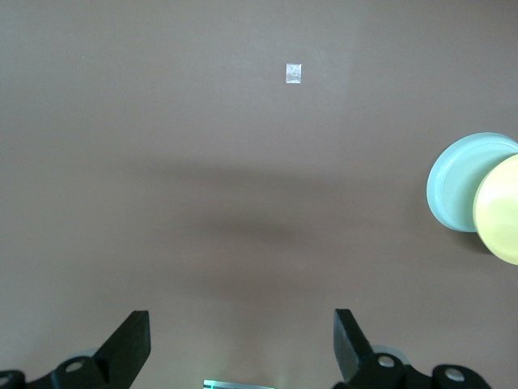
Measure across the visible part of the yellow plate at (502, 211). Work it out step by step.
Physical span ~ 14.3 cm
Edge pixels: (495, 166), (495, 255)
Span in the image = 255 - 166 = 89 px
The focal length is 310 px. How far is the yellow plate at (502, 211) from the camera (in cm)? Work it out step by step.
Depth = focal length * physical span / span in the image = 310 * 14.3 / 89 = 49.8 cm
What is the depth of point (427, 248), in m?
0.585
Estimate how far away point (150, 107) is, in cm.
51.9
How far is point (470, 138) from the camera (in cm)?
52.0
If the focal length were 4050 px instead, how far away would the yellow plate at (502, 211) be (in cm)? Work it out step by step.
Depth = focal length * physical span / span in the image = 4050 * 14.3 / 89 = 650.7 cm
